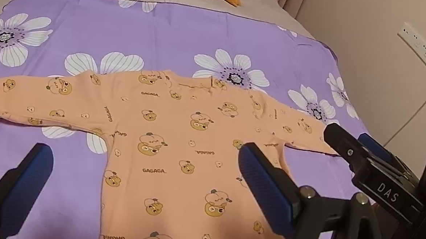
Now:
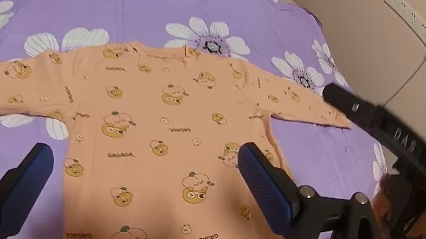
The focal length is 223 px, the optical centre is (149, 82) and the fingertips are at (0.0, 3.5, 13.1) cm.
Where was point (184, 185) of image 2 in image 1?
[206, 200]
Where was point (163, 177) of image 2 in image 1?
[189, 192]
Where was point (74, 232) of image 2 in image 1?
[109, 235]
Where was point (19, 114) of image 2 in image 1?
[61, 127]
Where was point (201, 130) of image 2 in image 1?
[223, 154]
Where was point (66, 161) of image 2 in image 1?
[106, 172]
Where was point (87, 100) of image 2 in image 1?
[125, 120]
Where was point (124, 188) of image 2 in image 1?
[155, 199]
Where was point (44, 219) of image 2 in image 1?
[83, 222]
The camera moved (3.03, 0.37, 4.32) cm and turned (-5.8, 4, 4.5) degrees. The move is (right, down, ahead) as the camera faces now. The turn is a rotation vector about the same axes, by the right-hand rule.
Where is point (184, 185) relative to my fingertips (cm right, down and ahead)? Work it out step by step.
Same point in image 1: (206, 200)
Lens distortion: too large to triangulate
Depth ≈ 26.2 cm
Right of the camera ≈ 4.6 cm
Down from the camera ≈ 13.3 cm
From the fingertips = (right, down, depth) − fingertips = (4.6, 13.3, 26.2) − (0.0, 3.5, 13.1) = (4.6, 9.8, 13.1) cm
Is that point where the fingertips would close? no
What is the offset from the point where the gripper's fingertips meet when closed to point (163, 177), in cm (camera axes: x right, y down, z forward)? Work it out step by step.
Same point in image 1: (189, 192)
Lens distortion: too large to triangulate
Depth ≈ 26.5 cm
Right of the camera ≈ 1.8 cm
Down from the camera ≈ 12.1 cm
From the fingertips = (right, down, depth) − fingertips = (1.8, 12.1, 26.5) − (0.0, 3.5, 13.1) = (1.8, 8.6, 13.4) cm
Is that point where the fingertips would close? no
